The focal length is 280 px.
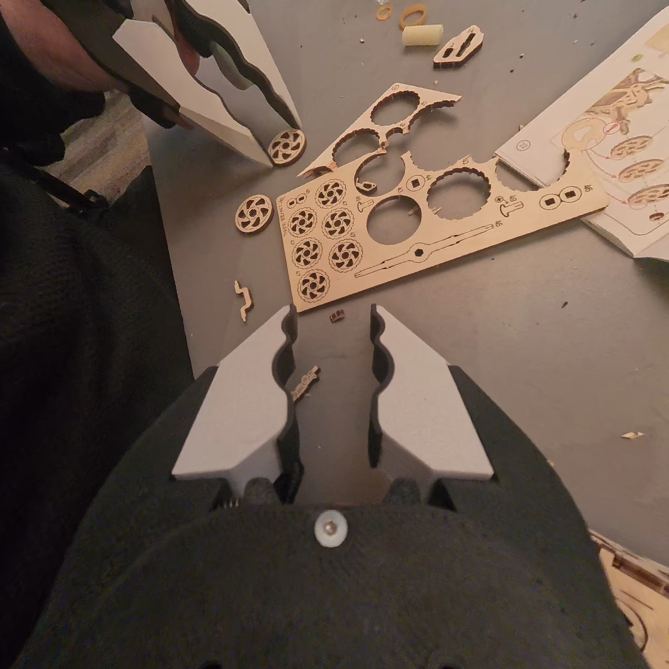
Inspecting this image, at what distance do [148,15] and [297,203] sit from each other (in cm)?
13.5

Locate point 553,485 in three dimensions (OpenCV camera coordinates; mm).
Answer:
(47, 32, 60)

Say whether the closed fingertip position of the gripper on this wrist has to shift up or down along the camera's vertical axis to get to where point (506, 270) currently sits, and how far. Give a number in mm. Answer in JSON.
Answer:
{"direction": "up", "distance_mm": 18}

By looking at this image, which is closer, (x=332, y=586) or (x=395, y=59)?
(x=332, y=586)

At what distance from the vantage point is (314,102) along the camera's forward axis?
0.729ft

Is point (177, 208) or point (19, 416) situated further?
point (177, 208)

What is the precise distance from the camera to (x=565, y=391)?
0.407 feet

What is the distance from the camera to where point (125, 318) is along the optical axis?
0.592 feet

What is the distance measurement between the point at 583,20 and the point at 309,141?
17.6 centimetres

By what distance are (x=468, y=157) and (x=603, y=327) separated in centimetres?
11.1

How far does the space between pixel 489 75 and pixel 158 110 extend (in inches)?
8.64

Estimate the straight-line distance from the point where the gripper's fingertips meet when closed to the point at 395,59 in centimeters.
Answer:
19.7

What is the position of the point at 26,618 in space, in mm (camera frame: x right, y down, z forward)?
(-134, 123, 122)

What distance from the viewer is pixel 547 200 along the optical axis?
0.139 metres

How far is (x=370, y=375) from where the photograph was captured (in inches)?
6.08

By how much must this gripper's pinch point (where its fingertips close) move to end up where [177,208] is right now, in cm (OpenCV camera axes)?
(-13.8, -9.6, 9.3)

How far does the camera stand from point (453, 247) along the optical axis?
0.493 feet

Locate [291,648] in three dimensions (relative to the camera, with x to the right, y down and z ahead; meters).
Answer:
(-0.006, 0.042, 0.037)

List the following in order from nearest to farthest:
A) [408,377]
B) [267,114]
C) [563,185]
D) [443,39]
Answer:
[408,377]
[563,185]
[443,39]
[267,114]

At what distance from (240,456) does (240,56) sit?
242 mm

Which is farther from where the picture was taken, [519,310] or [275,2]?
[275,2]

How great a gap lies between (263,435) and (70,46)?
0.281m

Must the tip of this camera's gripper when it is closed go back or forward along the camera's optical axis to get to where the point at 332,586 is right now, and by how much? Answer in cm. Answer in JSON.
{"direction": "back", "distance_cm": 11.0}

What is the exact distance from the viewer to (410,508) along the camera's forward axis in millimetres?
52

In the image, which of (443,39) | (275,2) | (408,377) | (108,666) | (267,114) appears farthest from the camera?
(275,2)

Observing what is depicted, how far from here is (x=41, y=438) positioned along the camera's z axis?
0.129m

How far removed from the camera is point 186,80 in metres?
0.174
